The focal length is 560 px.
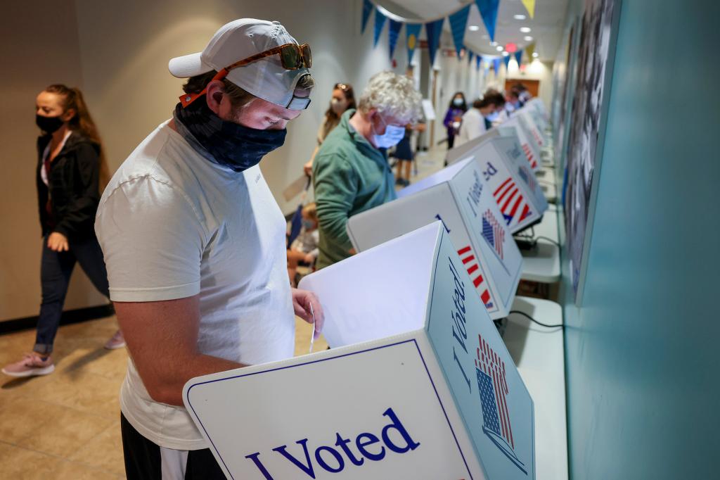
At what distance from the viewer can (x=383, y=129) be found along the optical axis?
217cm

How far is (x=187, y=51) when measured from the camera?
3.96 meters

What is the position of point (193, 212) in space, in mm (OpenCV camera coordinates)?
(-288, -47, 973)

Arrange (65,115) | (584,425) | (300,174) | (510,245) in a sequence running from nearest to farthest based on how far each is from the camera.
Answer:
(584,425) → (510,245) → (65,115) → (300,174)

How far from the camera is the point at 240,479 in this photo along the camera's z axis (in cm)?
83

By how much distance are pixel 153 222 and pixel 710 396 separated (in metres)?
0.78

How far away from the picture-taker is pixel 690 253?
556mm

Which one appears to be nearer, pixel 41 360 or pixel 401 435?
pixel 401 435

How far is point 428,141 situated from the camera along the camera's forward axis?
47.2 ft

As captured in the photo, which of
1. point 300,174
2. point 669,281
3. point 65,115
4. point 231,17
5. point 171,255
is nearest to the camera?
point 669,281

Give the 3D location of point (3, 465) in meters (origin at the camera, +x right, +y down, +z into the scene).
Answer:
(-1.49, 0.94, 2.36)

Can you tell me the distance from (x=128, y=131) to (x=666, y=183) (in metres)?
3.46

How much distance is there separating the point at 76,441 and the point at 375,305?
206 centimetres

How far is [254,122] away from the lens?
107 cm

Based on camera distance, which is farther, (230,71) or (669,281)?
(230,71)

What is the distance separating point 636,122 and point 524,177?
1931mm

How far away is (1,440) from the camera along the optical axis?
99.4 inches

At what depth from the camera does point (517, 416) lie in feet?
3.28

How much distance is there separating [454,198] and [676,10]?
900 millimetres

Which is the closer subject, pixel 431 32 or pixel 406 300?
pixel 406 300

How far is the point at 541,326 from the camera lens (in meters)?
1.93

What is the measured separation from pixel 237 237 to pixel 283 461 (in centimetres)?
44

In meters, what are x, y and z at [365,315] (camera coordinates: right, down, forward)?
(0.01, 0.16, 1.17)
